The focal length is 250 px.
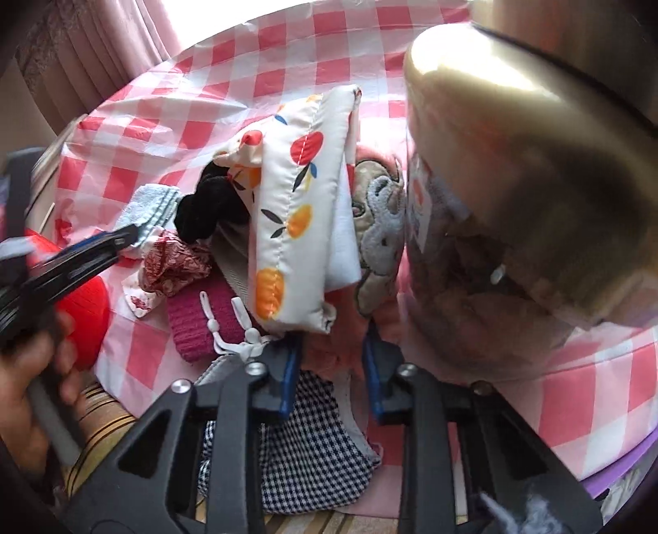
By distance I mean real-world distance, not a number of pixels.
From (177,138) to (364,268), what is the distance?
42.3 centimetres

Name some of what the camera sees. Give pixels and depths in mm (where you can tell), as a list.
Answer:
- pink cloth (330, 353): 111 mm
- jar (535, 204)

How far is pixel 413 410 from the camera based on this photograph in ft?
0.195

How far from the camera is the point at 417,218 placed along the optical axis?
0.083 metres

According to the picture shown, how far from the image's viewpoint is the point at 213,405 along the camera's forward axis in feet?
0.206

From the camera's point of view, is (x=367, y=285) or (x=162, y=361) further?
(x=162, y=361)

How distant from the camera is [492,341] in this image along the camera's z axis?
0.085m

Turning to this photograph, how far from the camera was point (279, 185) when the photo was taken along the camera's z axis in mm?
95

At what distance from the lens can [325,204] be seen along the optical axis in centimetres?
8.5

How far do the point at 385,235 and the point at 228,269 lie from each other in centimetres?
10.5

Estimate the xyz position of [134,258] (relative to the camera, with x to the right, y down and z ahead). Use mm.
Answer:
(-235, 3, 232)

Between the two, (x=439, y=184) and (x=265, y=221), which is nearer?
(x=439, y=184)

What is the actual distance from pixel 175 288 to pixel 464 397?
177mm

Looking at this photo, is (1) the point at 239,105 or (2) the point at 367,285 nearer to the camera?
(2) the point at 367,285

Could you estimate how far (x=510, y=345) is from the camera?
3.15 inches

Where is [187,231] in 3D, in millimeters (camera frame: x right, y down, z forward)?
(-89, -15, 136)

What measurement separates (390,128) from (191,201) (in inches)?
8.72

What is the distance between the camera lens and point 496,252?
73 mm
